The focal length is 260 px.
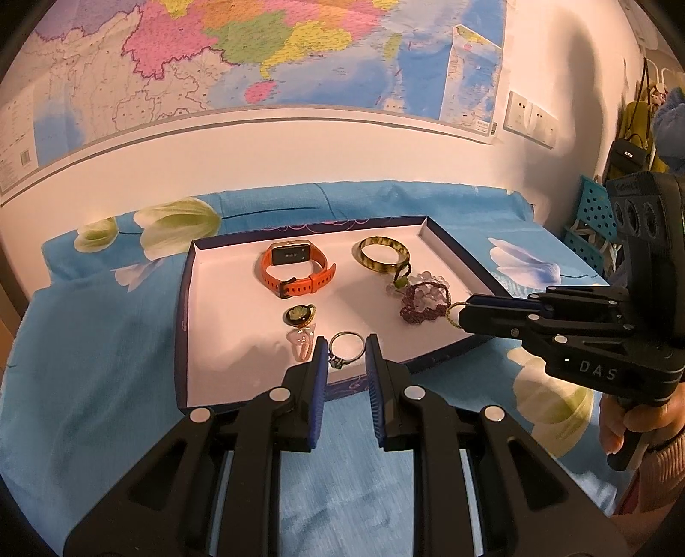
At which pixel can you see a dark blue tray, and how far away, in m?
[183, 309], 0.183 m

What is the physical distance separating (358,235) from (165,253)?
0.257m

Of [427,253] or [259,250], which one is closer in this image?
[259,250]

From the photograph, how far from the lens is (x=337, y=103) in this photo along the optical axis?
0.965ft

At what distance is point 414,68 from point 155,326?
0.450 meters

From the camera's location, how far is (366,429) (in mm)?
156

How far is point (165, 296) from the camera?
8.54 inches

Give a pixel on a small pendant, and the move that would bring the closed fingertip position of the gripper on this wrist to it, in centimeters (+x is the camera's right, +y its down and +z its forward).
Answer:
[300,315], offset (-3.6, -0.2, 8.3)

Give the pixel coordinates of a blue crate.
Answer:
(593, 223)

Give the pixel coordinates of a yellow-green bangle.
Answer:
[381, 254]

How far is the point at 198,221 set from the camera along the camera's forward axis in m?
0.301

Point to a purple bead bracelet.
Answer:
(422, 306)

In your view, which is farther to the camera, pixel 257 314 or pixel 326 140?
pixel 326 140

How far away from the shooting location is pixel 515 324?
0.408 feet

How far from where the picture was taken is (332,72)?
262 mm

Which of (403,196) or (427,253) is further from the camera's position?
(403,196)

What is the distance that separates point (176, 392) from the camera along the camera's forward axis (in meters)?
0.125

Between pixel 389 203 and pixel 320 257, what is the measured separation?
183 millimetres

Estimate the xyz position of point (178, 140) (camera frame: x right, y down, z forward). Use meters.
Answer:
(-0.206, -0.167, 0.245)

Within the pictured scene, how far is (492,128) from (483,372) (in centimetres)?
45.0

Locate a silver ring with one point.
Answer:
[345,349]

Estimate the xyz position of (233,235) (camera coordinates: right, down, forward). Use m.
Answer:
(-0.120, -0.043, 0.263)

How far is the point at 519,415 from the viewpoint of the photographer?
161mm
